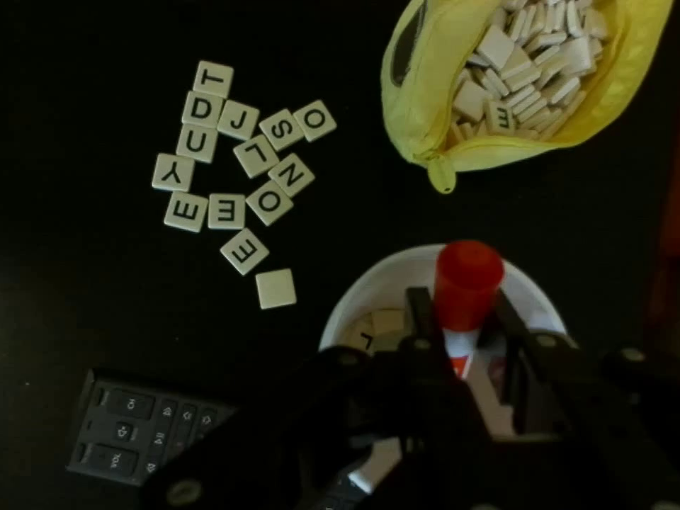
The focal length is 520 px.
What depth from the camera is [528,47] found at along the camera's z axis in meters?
0.292

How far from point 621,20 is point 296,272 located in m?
0.236

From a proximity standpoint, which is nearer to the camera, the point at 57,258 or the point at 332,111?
the point at 57,258

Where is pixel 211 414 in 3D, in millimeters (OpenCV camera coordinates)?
(-59, 74, 244)

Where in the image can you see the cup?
(379, 282)

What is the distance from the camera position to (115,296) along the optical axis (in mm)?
267

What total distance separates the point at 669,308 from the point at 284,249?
22.69 inches

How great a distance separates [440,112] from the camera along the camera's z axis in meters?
0.248

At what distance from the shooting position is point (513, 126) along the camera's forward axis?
281mm

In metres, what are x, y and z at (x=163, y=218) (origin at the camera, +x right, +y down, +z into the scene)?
(-0.091, -0.019, 0.276)

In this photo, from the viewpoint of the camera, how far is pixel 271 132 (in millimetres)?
289

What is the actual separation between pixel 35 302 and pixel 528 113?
0.275 metres

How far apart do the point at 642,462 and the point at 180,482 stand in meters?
0.072

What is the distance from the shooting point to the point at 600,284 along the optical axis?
0.296 meters

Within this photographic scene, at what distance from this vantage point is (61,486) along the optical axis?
0.250m

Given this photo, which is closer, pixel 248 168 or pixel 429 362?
pixel 429 362

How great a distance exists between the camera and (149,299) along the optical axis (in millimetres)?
268

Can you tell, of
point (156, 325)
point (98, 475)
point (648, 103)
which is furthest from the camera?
point (648, 103)
